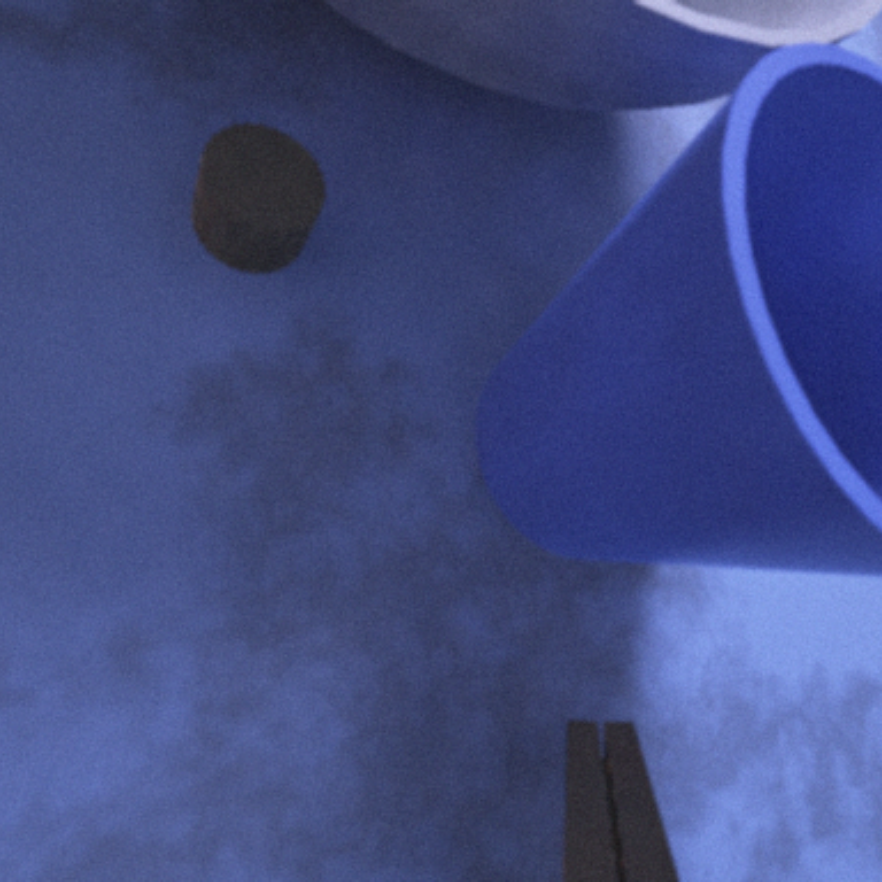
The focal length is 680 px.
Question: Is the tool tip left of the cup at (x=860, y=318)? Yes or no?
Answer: yes

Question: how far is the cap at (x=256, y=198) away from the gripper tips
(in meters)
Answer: 0.115 meters

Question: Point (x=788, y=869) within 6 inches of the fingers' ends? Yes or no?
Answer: yes

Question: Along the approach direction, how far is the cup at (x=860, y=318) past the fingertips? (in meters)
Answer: 0.016 meters

